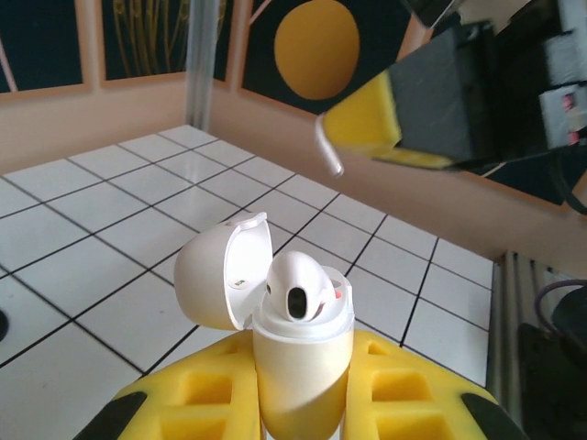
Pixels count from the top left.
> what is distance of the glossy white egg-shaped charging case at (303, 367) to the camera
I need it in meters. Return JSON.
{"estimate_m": 0.067}
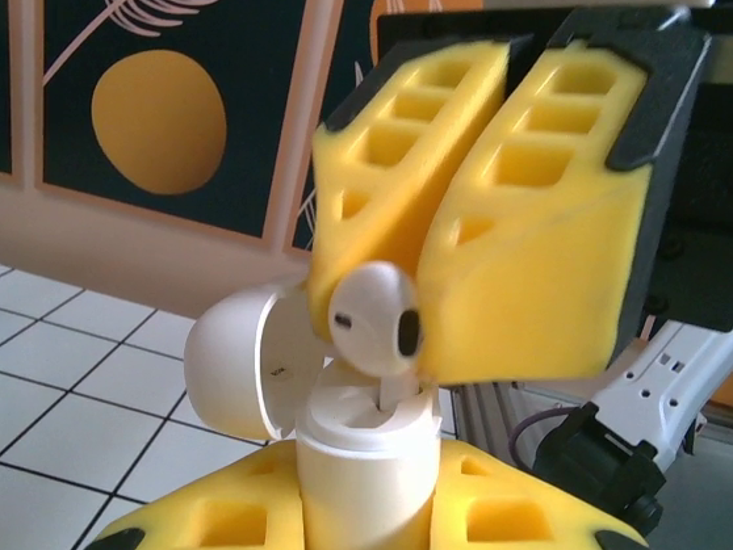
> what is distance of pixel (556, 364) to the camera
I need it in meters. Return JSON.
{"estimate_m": 0.076}
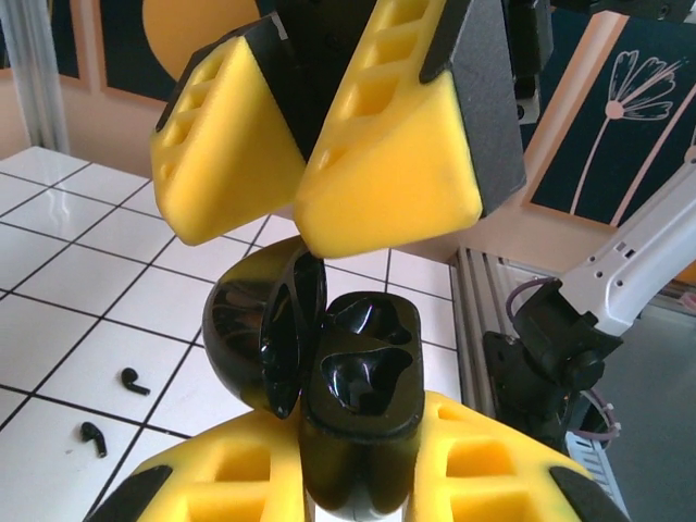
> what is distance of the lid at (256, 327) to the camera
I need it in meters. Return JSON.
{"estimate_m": 0.066}
